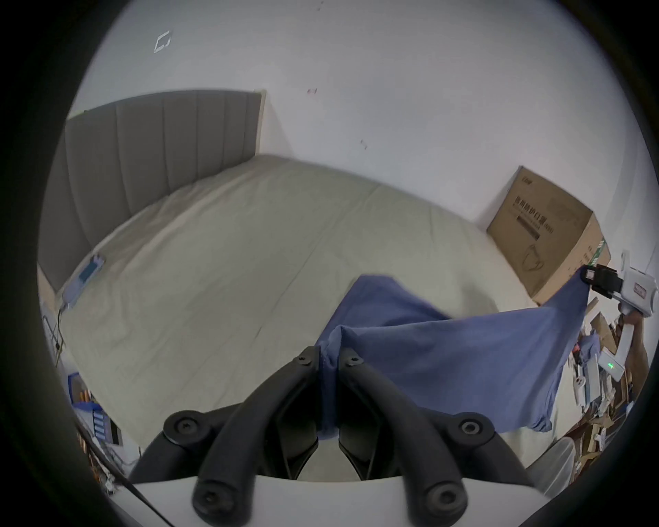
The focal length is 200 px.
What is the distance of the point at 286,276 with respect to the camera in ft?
1.153

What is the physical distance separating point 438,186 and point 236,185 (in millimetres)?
999

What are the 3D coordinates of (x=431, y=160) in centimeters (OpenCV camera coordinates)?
(53.3, -54.6, 84.4)

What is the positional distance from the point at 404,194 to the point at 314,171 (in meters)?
0.470

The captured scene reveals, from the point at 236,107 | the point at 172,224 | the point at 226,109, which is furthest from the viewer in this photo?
the point at 236,107

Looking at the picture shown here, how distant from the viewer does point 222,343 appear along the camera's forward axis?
0.765 ft

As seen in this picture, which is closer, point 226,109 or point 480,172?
point 226,109

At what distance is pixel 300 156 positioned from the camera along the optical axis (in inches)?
38.63

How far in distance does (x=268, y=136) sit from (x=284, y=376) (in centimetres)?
120.3

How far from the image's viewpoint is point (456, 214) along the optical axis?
0.956 metres

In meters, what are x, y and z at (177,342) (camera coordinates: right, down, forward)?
(-0.220, 0.112, 0.209)

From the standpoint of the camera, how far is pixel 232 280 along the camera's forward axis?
1.035 feet

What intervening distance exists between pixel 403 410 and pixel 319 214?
0.531 m

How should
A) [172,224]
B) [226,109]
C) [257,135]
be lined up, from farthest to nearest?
[257,135] > [226,109] > [172,224]

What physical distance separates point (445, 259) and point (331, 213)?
0.380 m

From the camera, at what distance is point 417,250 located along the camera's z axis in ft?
1.725

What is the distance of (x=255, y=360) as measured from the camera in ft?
0.756

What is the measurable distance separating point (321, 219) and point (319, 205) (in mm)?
86

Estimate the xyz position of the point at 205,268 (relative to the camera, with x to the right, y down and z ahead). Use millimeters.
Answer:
(-233, 7, 317)

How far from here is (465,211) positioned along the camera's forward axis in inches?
37.87

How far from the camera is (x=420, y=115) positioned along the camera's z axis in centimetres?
71.0

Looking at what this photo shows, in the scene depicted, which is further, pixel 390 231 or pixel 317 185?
pixel 317 185

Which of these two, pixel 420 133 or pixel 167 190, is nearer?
pixel 167 190
